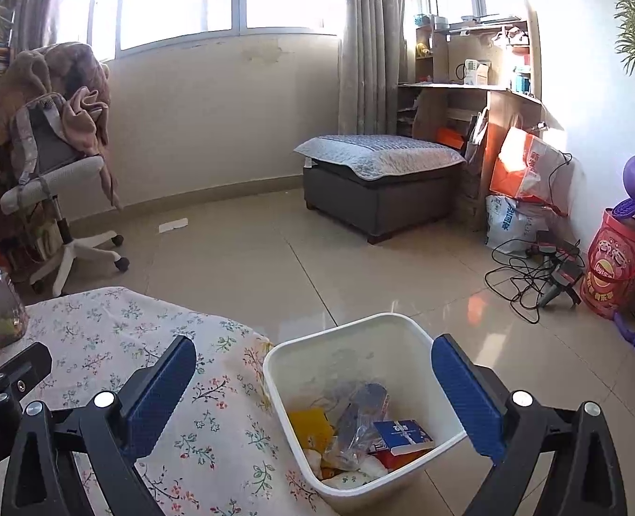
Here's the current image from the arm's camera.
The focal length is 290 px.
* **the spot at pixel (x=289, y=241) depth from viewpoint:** 1223 mm
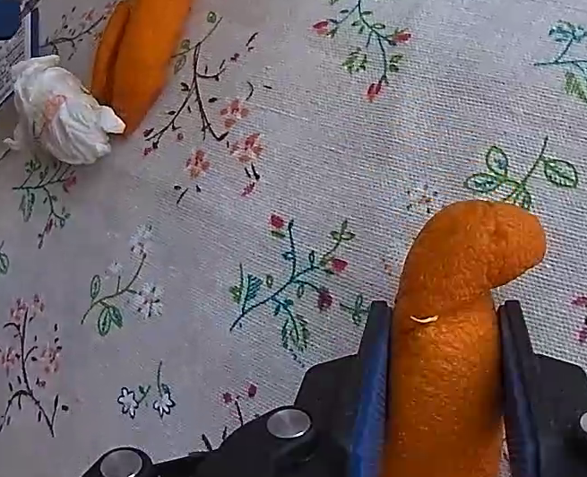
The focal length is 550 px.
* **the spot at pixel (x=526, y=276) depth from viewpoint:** 121 mm
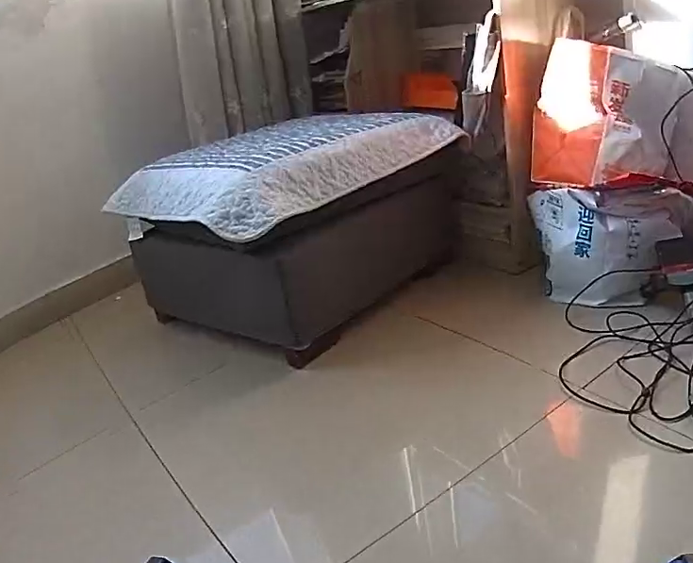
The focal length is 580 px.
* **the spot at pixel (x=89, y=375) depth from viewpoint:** 1247 mm
